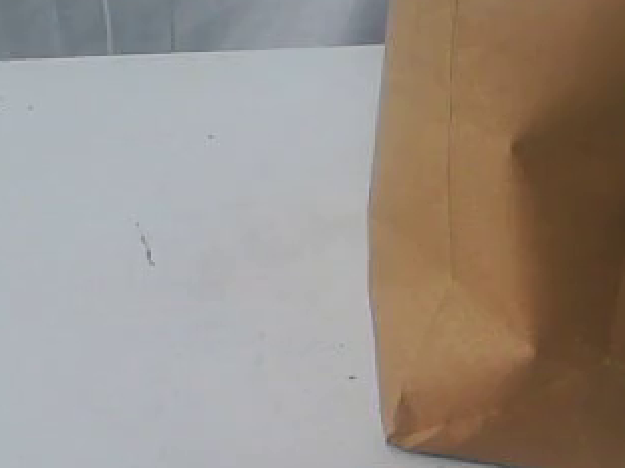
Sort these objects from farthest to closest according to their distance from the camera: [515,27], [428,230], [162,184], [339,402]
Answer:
1. [162,184]
2. [339,402]
3. [428,230]
4. [515,27]

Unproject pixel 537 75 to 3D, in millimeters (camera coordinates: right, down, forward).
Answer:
(65, -46, 284)

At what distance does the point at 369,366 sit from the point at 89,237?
17.0cm

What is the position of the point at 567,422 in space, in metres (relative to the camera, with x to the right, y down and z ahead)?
(0.091, 0.067, 0.346)

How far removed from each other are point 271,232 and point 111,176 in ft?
0.344

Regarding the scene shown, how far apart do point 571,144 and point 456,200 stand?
47 mm

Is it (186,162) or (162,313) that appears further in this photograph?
(186,162)

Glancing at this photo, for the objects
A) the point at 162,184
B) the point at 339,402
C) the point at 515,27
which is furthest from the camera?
the point at 162,184

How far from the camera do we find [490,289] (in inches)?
12.84

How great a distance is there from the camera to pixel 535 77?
28.5cm

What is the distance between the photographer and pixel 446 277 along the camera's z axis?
1.128 ft

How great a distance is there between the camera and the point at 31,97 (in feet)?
2.141

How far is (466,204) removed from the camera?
1.047 ft

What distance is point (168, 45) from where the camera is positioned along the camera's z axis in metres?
0.811

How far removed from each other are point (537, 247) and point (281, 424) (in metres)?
0.138

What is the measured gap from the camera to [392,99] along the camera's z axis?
346 millimetres

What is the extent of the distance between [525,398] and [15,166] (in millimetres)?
347

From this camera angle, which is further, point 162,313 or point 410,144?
point 162,313

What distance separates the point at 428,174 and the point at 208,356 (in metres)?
0.148

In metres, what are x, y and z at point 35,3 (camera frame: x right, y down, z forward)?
(-0.205, -0.171, 0.775)

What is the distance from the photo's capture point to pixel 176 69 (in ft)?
2.328

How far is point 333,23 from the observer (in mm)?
828

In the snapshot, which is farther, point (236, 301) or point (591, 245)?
point (236, 301)
